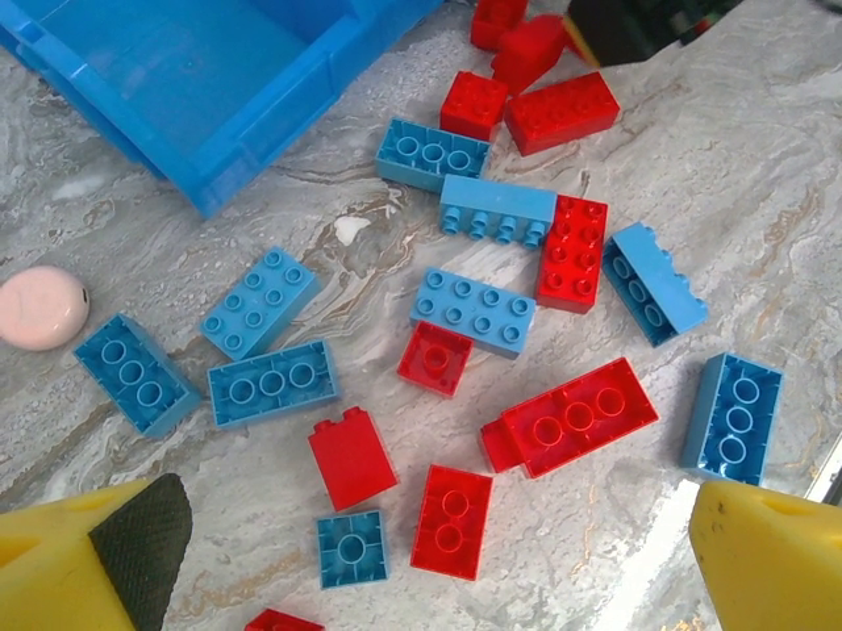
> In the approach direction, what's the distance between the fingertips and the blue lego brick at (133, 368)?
16.8 cm.
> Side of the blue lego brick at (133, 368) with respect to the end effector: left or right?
Left.
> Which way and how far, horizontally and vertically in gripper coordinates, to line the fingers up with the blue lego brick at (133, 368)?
16.3 cm left and 7.4 cm down.
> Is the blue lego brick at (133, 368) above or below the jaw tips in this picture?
Above.
